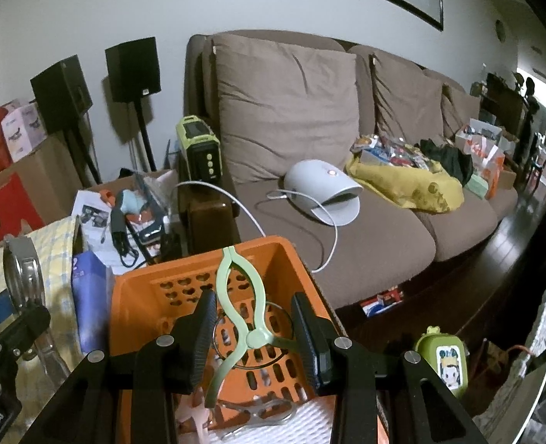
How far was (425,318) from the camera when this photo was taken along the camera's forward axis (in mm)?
778

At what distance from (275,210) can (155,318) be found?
39.6 centimetres

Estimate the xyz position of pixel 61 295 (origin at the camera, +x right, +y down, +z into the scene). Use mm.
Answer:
(-251, 85, 190)

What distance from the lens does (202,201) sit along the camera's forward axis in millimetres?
350

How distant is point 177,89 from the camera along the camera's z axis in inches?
32.45

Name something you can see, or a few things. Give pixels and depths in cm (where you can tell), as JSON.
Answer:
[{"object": "green clip", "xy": [247, 318]}, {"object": "orange basket", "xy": [135, 287], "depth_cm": 26.6}]

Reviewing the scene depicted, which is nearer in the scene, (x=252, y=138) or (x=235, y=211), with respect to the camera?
(x=235, y=211)

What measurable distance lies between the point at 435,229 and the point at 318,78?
0.630m

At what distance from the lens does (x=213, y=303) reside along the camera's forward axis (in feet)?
0.344

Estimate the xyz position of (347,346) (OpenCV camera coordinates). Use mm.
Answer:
(27, 43, 73)

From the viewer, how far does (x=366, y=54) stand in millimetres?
795

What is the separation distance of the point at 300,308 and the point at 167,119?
1029mm

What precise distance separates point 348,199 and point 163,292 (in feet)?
1.641

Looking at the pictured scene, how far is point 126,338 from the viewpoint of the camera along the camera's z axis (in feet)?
0.687

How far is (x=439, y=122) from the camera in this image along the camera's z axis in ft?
3.145

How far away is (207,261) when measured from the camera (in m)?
0.286

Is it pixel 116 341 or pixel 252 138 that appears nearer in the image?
pixel 116 341

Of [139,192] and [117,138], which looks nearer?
[139,192]
